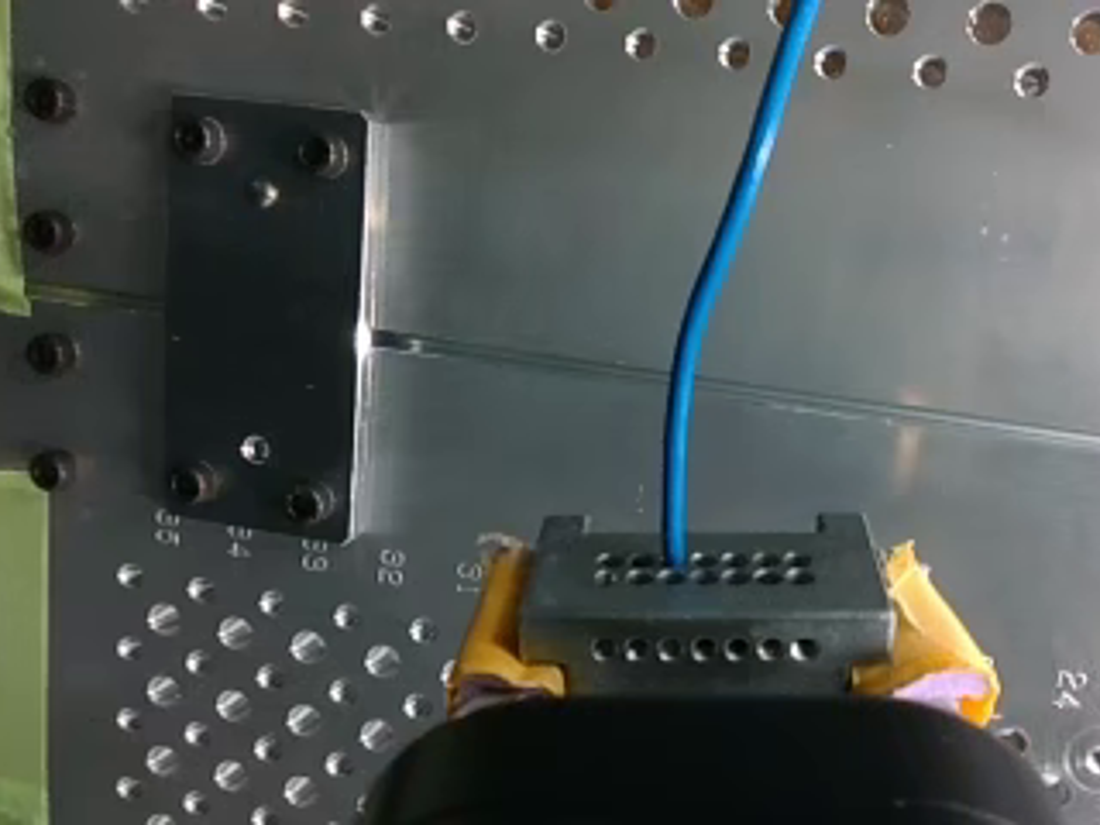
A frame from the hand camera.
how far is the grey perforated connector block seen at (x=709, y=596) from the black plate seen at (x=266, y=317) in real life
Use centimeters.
16.8 cm.
